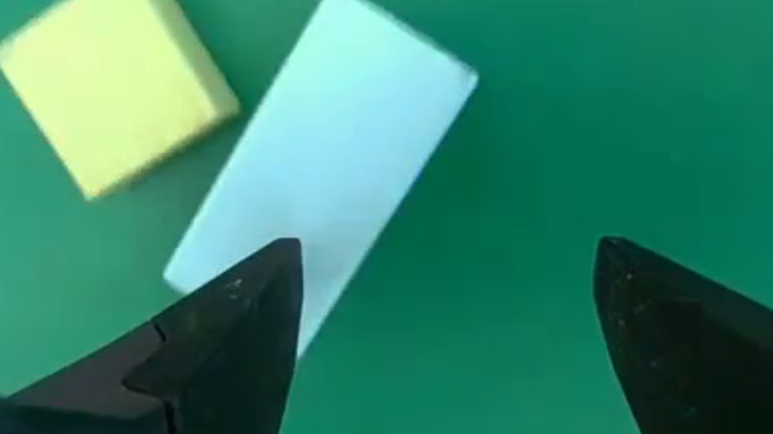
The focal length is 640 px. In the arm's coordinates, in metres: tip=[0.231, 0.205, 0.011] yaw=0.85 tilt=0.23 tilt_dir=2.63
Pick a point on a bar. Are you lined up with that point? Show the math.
Bar: pixel (322, 161)
Spot straight below the gripper: (446, 258)
Error right in the picture ≈ -0.021 m
Error up in the picture ≈ 0.020 m
Picture right, in the arm's axes = (cos(yaw), sin(yaw)) = (cos(0.85), sin(0.85)) = (0.660, 0.751)
Picture up, in the arm's axes = (-sin(yaw), cos(yaw)) = (-0.751, 0.660)
Move = error right * picture right + error up * picture up = -0.021 * (0.660, 0.751) + 0.020 * (-0.751, 0.660) = (-0.029, -0.003) m
Goal = tip + move = (0.231, 0.205) + (-0.029, -0.003) = (0.202, 0.202) m
Distance to move = sqrt((-0.029)^2 + (-0.003)^2) = 0.029 m
Lined up (within 0.02 m)? 0.029 >= 0.02, so no
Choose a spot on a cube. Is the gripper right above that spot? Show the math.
Cube: pixel (117, 78)
Spot straight below the gripper: (446, 258)
Error right in the picture ≈ -0.055 m
Error up in the picture ≈ 0.034 m
Picture right, in the arm's axes = (cos(yaw), sin(yaw)) = (cos(0.85), sin(0.85)) = (0.660, 0.751)
Picture up, in the arm's axes = (-sin(yaw), cos(yaw)) = (-0.751, 0.660)
Move = error right * picture right + error up * picture up = -0.055 * (0.660, 0.751) + 0.034 * (-0.751, 0.660) = (-0.062, -0.019) m
Goal = tip + move = (0.231, 0.205) + (-0.062, -0.019) = (0.169, 0.186) m
Distance to move = sqrt((-0.062)^2 + (-0.019)^2) = 0.065 m
Lined up (within 0.02 m)? 0.065 >= 0.02, so no
